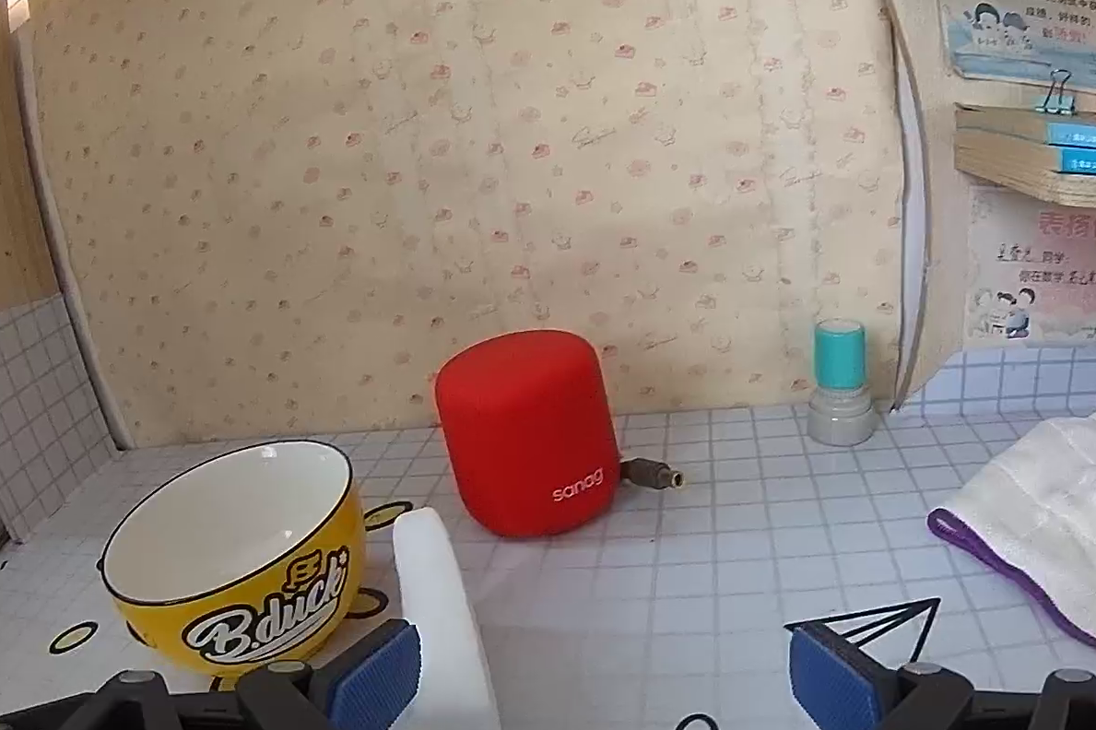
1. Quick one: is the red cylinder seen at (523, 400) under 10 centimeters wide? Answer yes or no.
yes
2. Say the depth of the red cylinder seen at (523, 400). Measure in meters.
I'd say 0.277 meters.
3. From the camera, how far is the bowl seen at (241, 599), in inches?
Around 7.8 inches.
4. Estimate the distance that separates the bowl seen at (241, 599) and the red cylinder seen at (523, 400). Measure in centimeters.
I'd say 13.5 centimeters.
